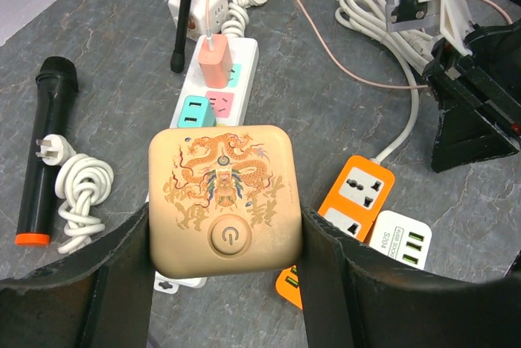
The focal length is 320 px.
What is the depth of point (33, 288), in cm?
5.2
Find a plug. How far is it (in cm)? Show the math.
Location: (56, 152)
Edge pixels: (44, 138), (63, 163)
Size in the image = sqrt((63 - 44)^2 + (163 - 138)^2) = 31 px
Real size: about 3.5 cm
Distance = focal length * real size / size in the image = 320 * 3.5 / 31 = 36.1 cm
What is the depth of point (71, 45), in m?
0.481
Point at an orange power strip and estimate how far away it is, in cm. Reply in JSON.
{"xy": [350, 209], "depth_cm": 30.7}
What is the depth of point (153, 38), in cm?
46.5
